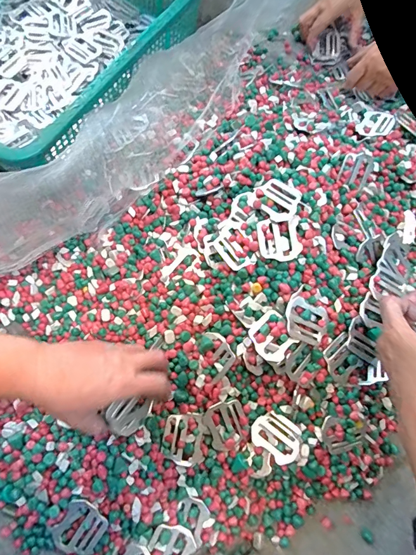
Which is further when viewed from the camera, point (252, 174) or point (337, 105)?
point (337, 105)

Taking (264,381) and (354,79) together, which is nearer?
(264,381)

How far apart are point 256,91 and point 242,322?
378mm

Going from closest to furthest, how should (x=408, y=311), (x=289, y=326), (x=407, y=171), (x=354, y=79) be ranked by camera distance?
(x=408, y=311), (x=289, y=326), (x=407, y=171), (x=354, y=79)

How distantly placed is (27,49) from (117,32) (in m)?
0.16

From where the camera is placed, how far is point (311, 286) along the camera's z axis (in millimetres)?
443

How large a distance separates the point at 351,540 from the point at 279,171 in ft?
1.49

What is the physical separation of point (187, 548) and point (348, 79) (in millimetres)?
725

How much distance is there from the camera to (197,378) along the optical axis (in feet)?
1.41

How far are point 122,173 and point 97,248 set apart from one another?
4.66 inches

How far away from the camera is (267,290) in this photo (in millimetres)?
445

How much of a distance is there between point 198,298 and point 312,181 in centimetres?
21.0

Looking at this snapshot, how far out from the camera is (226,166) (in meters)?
0.47

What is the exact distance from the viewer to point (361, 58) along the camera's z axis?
1.970 ft

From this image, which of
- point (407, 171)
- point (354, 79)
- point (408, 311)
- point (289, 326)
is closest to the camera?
point (408, 311)

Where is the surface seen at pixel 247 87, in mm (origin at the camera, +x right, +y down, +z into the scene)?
(61, -298, 578)

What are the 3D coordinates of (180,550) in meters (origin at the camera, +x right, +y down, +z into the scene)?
(-0.031, 0.303, 0.408)

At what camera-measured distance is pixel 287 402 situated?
443 mm

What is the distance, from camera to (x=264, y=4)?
0.65 m

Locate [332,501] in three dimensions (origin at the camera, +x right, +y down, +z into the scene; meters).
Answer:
(0.151, 0.272, 0.445)

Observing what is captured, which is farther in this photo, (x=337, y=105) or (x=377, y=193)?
(x=337, y=105)

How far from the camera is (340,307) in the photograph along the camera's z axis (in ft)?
1.49

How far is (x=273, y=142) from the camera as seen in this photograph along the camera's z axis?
19.42 inches
